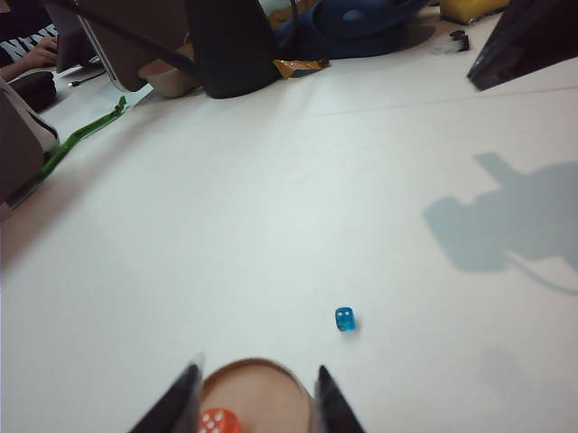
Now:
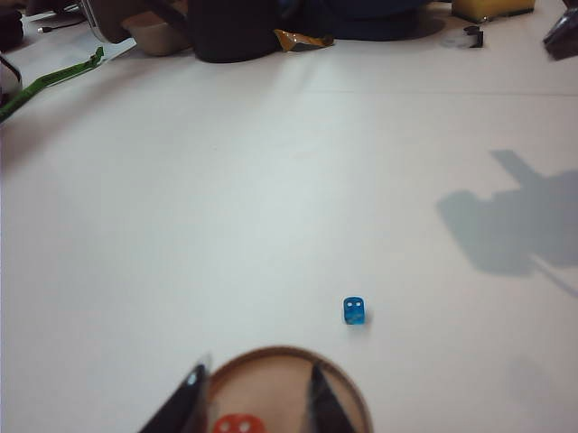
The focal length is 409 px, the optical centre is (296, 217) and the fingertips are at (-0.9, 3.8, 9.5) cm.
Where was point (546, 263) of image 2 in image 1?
[522, 259]
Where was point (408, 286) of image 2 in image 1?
[394, 292]
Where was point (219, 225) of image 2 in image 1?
[230, 251]
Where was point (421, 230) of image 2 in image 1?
[408, 238]
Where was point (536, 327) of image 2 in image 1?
[510, 319]
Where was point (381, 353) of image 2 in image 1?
[369, 354]
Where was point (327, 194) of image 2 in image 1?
[324, 213]
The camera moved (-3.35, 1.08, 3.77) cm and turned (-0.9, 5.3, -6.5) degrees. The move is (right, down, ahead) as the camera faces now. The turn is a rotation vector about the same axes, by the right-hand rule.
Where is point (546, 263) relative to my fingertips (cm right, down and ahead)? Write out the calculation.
In image 1: (522, 259)
Lens distortion: small
Without the rotation = (522, 259) rotated by (0.9, -5.3, 6.5) degrees = (469, 273)
Shift in x = 469 - 546 = -77 px
Pixels from centre = 469 - 296 = 173 px
Depth = (focal length * move right - pixels from centre * move ahead) / shift = (409 * (-3.35) - 173 * 3.77) / (-77) = (-1370.15 - 652.21) / (-77) = -2022.36 / (-77) = 26.3 cm
Right of the camera = (x - centre x) * depth / focal length = (546 - 296) * 26.3 / 409 = 16.1 cm
Down from the camera = (y - centre y) * depth / focal length = (263 - 217) * 26.3 / 409 = 3.0 cm
From the fingertips = (right, down, depth) - fingertips = (16.1, 3.0, 26.3) - (-0.9, 3.8, 9.5) = (17.0, -0.8, 16.8) cm
Between the fingers? no
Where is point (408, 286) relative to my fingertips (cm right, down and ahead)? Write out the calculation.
In image 1: (394, 292)
Lens distortion: small
Without the rotation = (394, 292) rotated by (0.9, -5.3, 6.5) degrees = (346, 292)
Shift in x = 346 - 408 = -62 px
Pixels from centre = 346 - 296 = 50 px
Depth = (focal length * move right - pixels from centre * move ahead) / shift = (409 * (-3.35) - 50 * 3.77) / (-62) = (-1370.15 - 188.5) / (-62) = -1558.65 / (-62) = 25.1 cm
Right of the camera = (x - centre x) * depth / focal length = (408 - 296) * 25.1 / 409 = 6.9 cm
Down from the camera = (y - centre y) * depth / focal length = (286 - 217) * 25.1 / 409 = 4.2 cm
From the fingertips = (right, down, depth) - fingertips = (6.9, 4.2, 25.1) - (-0.9, 3.8, 9.5) = (7.8, 0.4, 15.6) cm
Between the fingers? no
